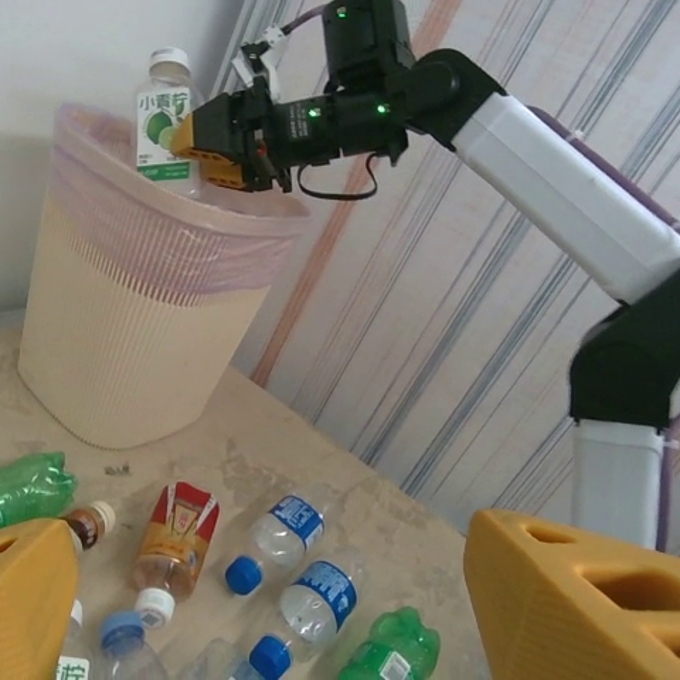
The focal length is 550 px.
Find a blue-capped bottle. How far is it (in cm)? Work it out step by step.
Location: (289, 530)
Edges: (259, 517), (303, 560)
Apparent size = √((303 - 259)² + (560 - 517)²) = 62 px
Actual size ≈ 5.8 cm
Distance from the camera = focal length × actual size / apparent size = 550 × 5.8 / 62 = 51.5 cm
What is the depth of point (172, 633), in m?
0.458
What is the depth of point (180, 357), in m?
0.535
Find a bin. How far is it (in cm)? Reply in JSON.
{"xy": [150, 279], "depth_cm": 48.0}
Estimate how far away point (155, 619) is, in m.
0.427
